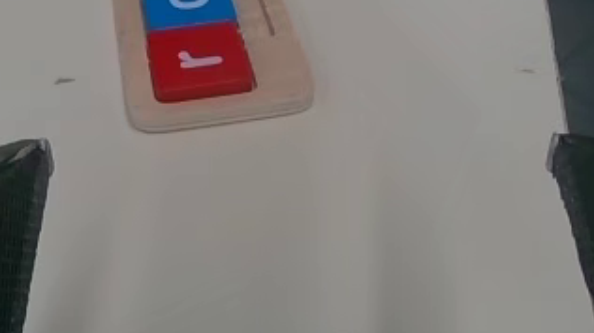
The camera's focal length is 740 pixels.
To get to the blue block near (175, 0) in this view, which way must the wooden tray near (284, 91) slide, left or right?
left
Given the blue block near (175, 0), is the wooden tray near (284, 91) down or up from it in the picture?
down
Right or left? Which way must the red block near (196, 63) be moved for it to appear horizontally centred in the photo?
right
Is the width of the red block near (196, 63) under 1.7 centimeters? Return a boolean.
false
